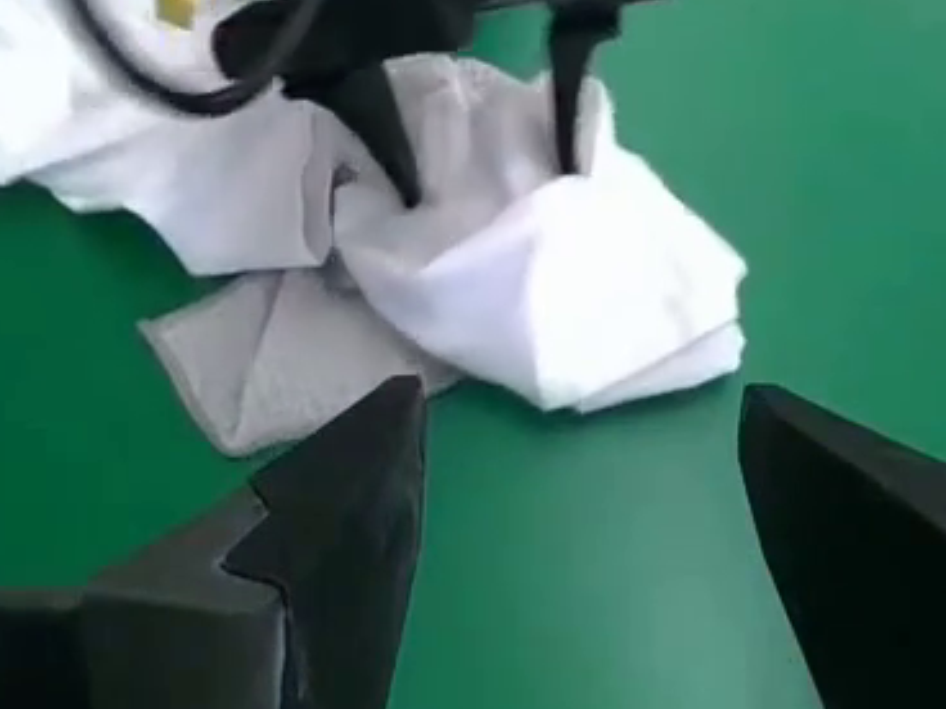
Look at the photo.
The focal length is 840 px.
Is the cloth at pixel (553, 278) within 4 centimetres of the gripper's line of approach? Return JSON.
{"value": false}
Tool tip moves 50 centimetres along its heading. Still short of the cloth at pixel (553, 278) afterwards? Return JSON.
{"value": false}
